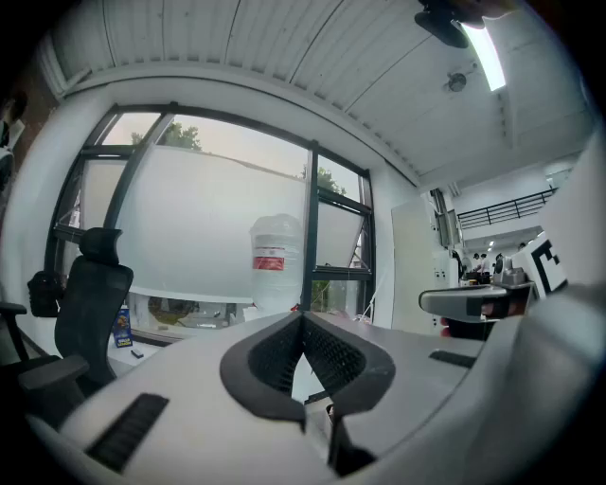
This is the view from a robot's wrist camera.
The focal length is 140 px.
At what distance from the camera does the spot at pixel <250, 216> appear?
A. 1.16 meters
B. 2.28 meters
-> A
how far past the spot at pixel <283, 339> is the spot at pixel <386, 269>, depth-wise
A. 0.85 meters
B. 1.36 meters
-> B
How far away does the spot at pixel <301, 161> sit from the point where this was shot?
A. 0.85 meters
B. 1.47 meters
C. 0.49 meters
D. 2.55 meters
-> B
If I'm looking through this camera, how far away is the spot at pixel <364, 238>?
A. 0.80 meters
B. 3.75 meters
C. 0.37 meters
D. 1.73 meters
-> D
Could you estimate how far the spot at pixel <329, 188> is from the camera?
A. 0.47 meters
B. 0.86 meters
C. 0.25 meters
D. 1.60 meters
-> D
Distance of the spot at pixel <250, 216> relative to the spot at pixel <283, 339>?
A. 1.19 meters
B. 0.59 meters
-> A
Guess how far the spot at pixel <193, 181> is from the lens.
A. 0.55 meters
B. 0.31 meters
C. 0.98 meters
D. 0.17 meters
-> C
